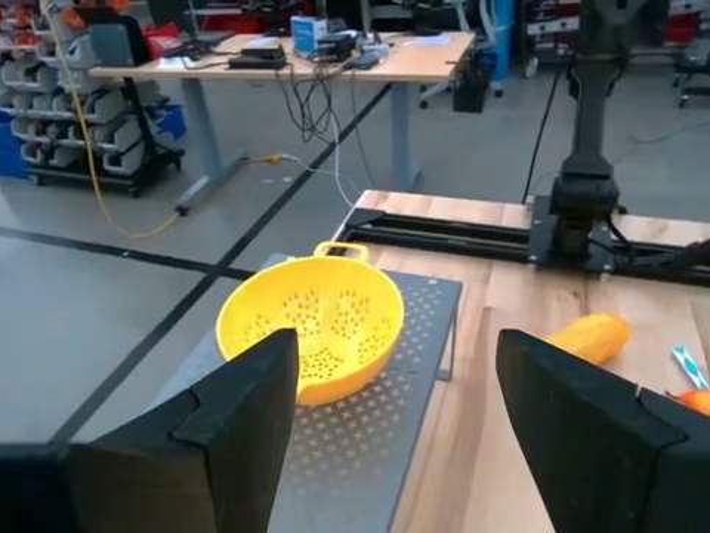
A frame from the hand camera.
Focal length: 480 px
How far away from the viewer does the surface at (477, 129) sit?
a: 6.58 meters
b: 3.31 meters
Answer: b
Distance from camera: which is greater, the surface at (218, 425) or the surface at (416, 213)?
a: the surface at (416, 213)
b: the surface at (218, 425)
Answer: a
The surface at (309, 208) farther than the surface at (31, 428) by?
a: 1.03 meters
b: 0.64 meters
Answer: a
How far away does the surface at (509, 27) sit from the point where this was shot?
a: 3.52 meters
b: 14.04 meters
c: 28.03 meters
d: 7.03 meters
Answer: a
